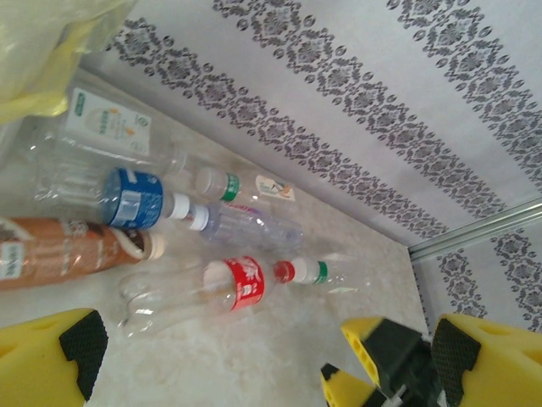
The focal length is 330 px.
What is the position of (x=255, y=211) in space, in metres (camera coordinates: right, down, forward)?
(-0.014, 0.007, 0.464)

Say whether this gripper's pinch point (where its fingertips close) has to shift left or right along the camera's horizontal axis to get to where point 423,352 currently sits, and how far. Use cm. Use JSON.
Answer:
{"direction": "right", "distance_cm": 14.1}

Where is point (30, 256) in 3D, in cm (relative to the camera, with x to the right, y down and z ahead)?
(-18.3, 3.9, 25.6)

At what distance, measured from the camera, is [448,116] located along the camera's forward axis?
0.529m

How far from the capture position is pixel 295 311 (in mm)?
503

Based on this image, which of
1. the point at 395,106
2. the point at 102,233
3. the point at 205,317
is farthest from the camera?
the point at 395,106

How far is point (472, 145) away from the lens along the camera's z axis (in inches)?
22.97

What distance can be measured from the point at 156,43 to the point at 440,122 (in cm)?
44.7

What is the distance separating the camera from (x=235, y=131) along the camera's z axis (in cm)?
54.9

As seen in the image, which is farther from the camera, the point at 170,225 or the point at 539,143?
the point at 539,143

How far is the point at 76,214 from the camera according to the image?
30.8 centimetres

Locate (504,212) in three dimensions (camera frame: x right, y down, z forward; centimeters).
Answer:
(54.9, 1.4, 75.7)

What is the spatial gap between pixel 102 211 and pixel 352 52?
0.363 metres

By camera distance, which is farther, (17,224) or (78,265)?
(78,265)

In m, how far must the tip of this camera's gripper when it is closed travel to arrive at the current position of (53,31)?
0.175

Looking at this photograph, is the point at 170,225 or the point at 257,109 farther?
the point at 257,109

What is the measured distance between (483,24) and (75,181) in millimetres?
499

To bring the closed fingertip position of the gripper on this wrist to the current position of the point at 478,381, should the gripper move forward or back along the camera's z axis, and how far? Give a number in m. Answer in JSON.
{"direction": "back", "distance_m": 0.018}

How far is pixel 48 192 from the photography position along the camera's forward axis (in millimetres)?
291

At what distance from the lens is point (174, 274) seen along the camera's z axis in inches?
15.62

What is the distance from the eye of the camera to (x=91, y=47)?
0.205m

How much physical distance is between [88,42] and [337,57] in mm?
333

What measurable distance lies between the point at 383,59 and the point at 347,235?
35.9cm

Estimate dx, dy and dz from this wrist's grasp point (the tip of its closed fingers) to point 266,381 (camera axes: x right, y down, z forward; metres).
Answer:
(0.000, 0.185, 0.322)

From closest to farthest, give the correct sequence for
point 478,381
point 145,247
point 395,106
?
point 478,381
point 145,247
point 395,106

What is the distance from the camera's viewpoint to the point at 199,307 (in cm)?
40.0

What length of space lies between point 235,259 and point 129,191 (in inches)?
5.74
